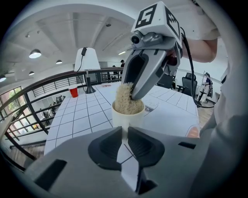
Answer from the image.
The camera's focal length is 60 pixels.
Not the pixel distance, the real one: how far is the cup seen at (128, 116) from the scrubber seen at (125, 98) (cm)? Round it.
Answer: 4 cm
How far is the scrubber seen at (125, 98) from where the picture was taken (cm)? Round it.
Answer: 11 cm
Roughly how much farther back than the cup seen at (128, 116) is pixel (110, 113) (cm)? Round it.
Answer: 13 cm
